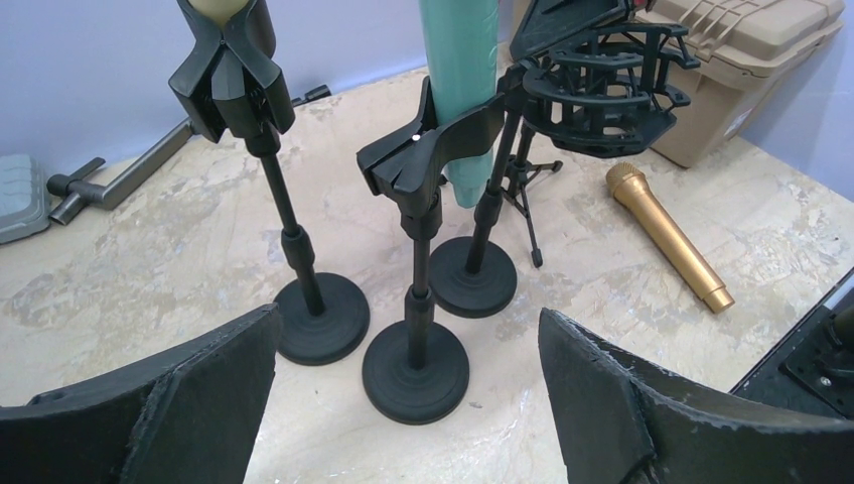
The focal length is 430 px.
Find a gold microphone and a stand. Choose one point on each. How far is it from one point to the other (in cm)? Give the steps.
Gold microphone: at (626, 180), depth ≈ 59.0 cm
Stand: at (227, 83), depth ≈ 21.1 cm
Difference across the image ≈ 36.6 cm
Depth difference = 59.0 − 21.1 = 37.9 cm
Distance = √(difference across the image² + depth difference²) = √(36.6² + 37.9²) = 52.7 cm
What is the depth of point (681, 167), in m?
0.68
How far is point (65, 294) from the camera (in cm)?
48.1
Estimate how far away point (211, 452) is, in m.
0.10
